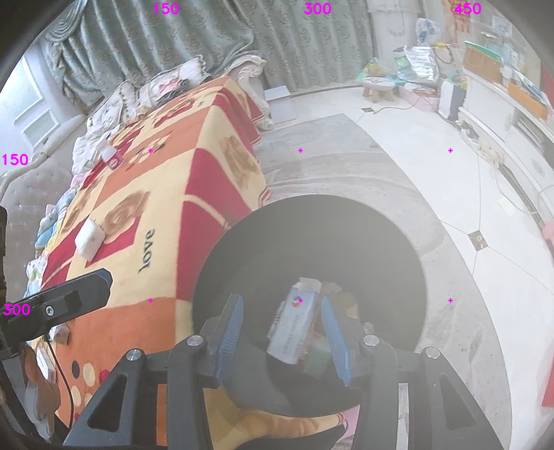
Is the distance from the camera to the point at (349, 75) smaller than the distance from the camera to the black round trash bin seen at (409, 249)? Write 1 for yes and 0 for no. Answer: 0
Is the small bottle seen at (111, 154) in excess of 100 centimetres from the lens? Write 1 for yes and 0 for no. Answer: 0
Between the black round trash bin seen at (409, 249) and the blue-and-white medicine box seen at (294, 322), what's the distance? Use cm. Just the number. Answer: 17.8
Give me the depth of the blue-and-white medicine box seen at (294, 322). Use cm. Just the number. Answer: 27.5
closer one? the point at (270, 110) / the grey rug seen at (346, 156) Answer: grey rug seen at (346, 156)
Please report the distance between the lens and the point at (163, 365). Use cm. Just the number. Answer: 6.5
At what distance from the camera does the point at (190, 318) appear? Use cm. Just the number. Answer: 17.7
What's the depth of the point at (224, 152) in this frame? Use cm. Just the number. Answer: 41.6
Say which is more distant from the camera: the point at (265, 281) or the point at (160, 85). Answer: point at (160, 85)
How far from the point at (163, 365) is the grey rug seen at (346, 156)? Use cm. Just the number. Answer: 106.8
